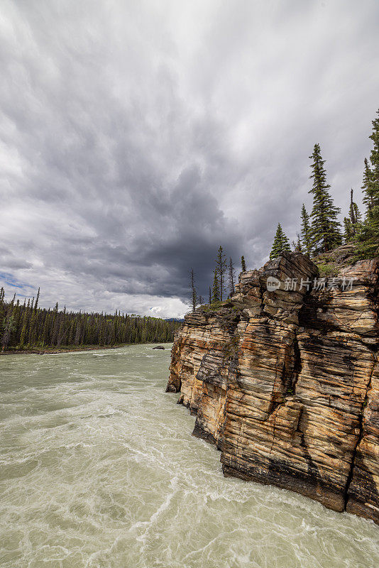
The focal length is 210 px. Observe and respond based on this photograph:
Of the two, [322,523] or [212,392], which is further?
[212,392]

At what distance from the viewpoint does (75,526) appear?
8211 mm

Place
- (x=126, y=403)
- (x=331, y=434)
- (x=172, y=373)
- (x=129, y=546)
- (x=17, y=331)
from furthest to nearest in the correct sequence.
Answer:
(x=17, y=331)
(x=172, y=373)
(x=126, y=403)
(x=331, y=434)
(x=129, y=546)

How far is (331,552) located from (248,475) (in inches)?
153

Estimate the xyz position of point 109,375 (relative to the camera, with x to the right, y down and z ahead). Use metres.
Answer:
(-13.54, 15.59, 34.94)

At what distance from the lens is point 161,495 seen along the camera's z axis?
32.2 feet

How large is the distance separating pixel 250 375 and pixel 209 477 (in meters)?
5.87

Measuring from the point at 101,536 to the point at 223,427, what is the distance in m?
7.04

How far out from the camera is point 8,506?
911 cm

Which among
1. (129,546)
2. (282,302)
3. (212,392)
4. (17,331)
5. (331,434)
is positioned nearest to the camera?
(129,546)

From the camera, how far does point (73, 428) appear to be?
632 inches

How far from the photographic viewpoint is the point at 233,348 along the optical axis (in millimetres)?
14672

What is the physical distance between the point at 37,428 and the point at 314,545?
18.5m

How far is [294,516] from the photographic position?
335 inches

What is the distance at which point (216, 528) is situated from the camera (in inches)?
322

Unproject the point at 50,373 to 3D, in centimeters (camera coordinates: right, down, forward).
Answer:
(-2440, 1579, 3622)

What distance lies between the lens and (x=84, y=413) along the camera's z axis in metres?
18.9

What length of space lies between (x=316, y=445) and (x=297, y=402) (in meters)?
1.76

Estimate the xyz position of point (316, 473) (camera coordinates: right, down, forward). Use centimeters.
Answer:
(563, 836, 911)

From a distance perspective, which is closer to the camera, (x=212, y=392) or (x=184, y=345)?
(x=212, y=392)

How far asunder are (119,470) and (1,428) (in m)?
11.5

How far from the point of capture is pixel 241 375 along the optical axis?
11.2m

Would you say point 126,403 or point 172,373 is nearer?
point 126,403
